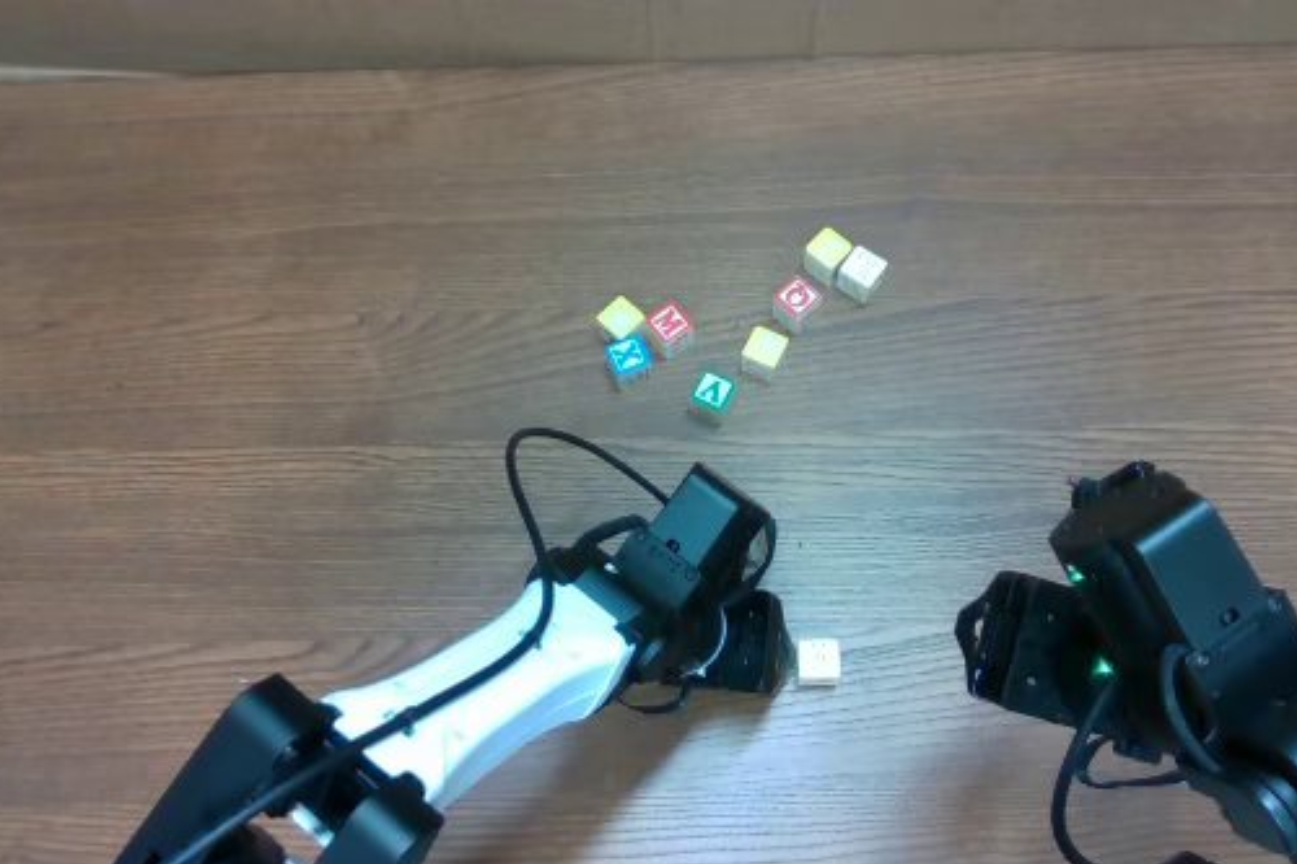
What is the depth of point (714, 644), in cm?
75.2
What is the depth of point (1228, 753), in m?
0.44
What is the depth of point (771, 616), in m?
0.78
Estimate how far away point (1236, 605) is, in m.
0.46
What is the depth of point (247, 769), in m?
0.44
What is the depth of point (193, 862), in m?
0.44
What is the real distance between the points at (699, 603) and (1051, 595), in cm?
23.9
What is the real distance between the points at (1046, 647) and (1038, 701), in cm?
2.7
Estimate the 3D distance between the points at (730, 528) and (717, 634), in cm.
9.3
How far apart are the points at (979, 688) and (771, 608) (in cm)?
20.3
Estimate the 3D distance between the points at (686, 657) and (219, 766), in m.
0.34
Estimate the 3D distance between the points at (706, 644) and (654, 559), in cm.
8.8
